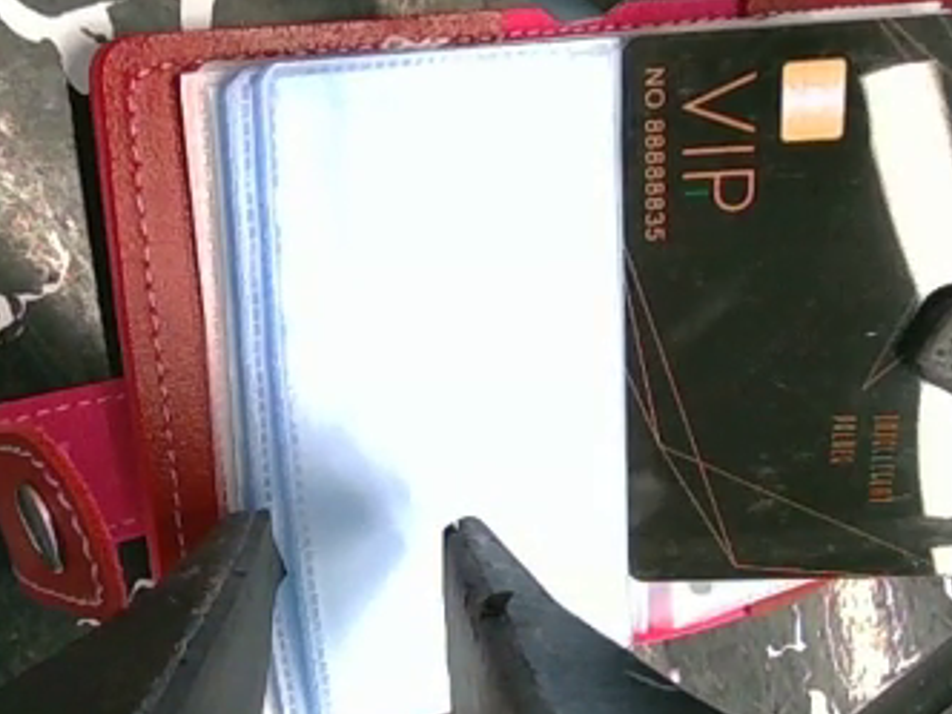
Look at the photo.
To centre the black credit card located at (818,170) by extending the frame, which side should I extend, right or left?
(A) right
(B) left
-> (A)
If a pan meant to centre the red card holder located at (98,465) went the wrong way, which edge of the view would the red card holder located at (98,465) drift toward, left or right?
(A) right
(B) left
-> (B)
